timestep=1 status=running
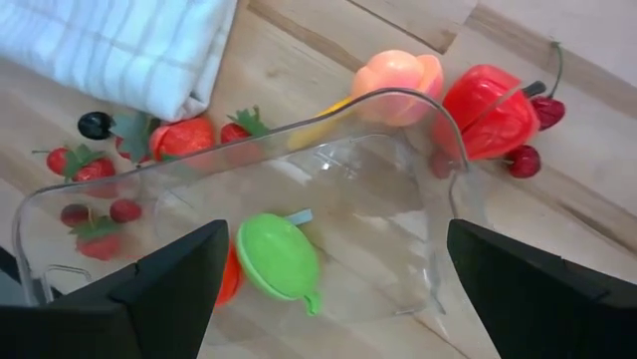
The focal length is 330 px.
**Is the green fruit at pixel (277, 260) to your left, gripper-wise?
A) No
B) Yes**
B

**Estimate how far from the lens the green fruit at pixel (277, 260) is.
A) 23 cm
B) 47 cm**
A

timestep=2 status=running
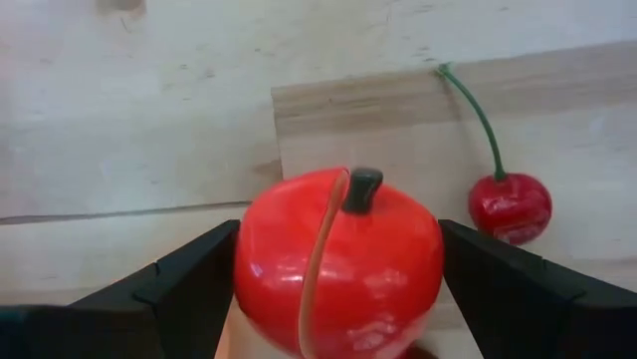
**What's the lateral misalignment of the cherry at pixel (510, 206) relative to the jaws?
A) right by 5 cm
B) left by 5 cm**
A

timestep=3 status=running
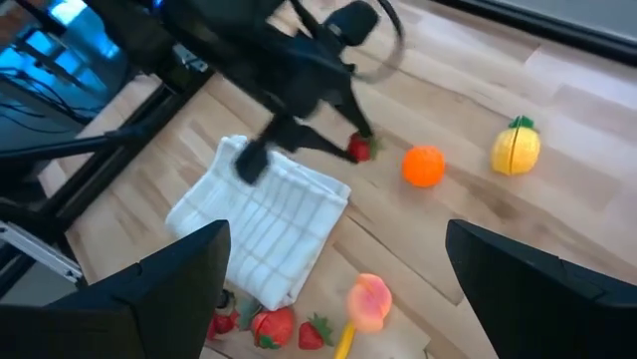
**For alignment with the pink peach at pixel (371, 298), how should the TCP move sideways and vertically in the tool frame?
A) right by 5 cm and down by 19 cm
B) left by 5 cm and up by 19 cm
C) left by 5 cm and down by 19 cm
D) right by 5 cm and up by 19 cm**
A

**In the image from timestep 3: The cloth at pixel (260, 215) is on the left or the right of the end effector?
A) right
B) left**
B

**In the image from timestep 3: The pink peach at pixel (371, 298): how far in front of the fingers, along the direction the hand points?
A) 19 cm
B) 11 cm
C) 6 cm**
A

